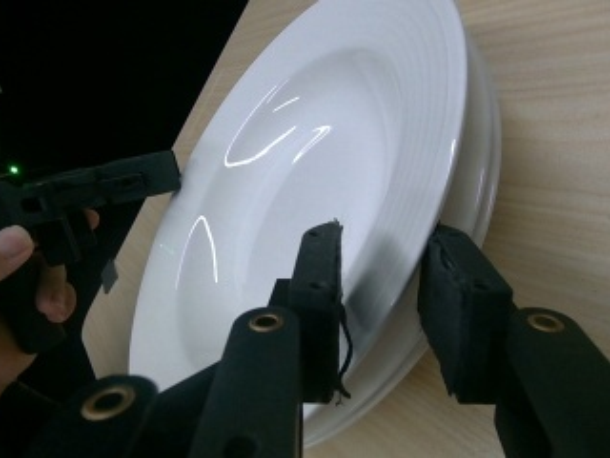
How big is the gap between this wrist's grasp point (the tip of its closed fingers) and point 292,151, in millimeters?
136

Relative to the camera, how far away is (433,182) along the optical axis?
93mm

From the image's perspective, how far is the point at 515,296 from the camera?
13.6cm

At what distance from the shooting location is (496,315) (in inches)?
2.68

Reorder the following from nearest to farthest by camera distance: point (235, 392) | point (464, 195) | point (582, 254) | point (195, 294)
1. point (235, 392)
2. point (464, 195)
3. point (582, 254)
4. point (195, 294)

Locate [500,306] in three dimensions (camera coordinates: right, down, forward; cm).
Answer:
(3.3, 1.3, 6.8)

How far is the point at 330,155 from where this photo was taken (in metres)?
0.21

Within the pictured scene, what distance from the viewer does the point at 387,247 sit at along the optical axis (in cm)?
10.1

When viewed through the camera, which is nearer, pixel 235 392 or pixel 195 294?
pixel 235 392

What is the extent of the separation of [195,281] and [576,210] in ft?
0.62

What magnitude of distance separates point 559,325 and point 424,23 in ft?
0.36

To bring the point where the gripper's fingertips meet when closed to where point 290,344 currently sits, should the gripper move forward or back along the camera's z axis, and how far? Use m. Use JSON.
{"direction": "back", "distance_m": 0.044}

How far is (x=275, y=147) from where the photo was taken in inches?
9.43

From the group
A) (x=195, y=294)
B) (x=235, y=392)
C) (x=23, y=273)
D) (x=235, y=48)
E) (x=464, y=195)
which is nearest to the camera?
(x=235, y=392)

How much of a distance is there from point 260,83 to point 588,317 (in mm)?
202

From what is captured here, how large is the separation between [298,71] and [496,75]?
0.10m

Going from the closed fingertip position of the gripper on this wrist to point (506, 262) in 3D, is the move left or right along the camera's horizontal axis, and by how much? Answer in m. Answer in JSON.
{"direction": "right", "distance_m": 0.053}

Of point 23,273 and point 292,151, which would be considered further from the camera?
point 23,273

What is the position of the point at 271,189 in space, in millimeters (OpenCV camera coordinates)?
(-18, -22, 238)

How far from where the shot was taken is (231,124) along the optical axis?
0.25 metres

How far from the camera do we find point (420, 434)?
0.471 ft

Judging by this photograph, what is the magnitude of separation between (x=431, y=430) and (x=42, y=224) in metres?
0.23

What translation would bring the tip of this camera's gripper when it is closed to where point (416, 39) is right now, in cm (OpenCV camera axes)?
(1.9, -7.2, 2.8)

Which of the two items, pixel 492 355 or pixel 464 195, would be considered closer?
pixel 492 355

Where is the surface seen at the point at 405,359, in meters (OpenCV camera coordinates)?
(0.025, 0.032, 0.100)

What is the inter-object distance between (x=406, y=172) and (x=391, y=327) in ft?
0.14

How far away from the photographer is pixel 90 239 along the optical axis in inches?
10.88
